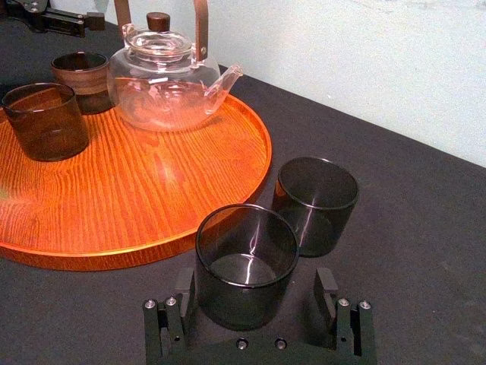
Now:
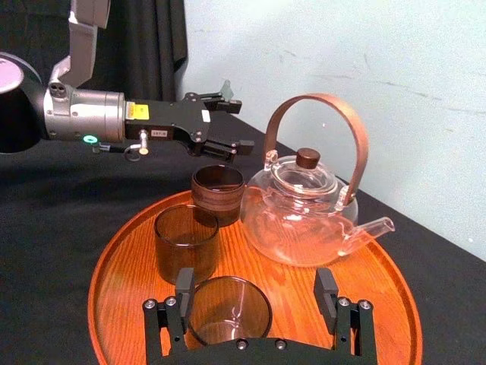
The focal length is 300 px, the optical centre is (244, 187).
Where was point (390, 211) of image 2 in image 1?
[267, 86]
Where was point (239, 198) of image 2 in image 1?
[105, 80]
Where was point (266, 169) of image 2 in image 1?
[126, 46]
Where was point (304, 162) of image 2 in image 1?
[154, 24]
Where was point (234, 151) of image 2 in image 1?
[80, 22]
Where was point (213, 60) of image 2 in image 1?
out of view
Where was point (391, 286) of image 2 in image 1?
[256, 134]
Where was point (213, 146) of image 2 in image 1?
[55, 17]
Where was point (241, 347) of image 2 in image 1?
on the gripper
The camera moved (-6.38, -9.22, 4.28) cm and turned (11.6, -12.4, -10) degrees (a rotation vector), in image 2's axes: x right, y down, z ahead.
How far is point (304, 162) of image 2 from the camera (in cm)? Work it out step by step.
Match in image 1: (154, 24)
Lens distortion: small
With the camera's turn undone = (154, 24) rotated by (-11.6, 12.4, 10) degrees = (247, 93)
Shift in y = 93 - 162 = -69 px
Pixels from centre = 93 - 187 = -94 px
Depth = (focal length * move down - pixels from centre * move ahead) / shift = (300 * (-9.22) - (-94) * 4.28) / (-69) = (-2766 - (-402.32)) / (-69) = -2363.68 / (-69) = 34.3 cm
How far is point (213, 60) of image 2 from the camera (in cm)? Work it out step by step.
Match in image 1: out of view, so can't triangulate
Depth by eye: about 84.2 cm
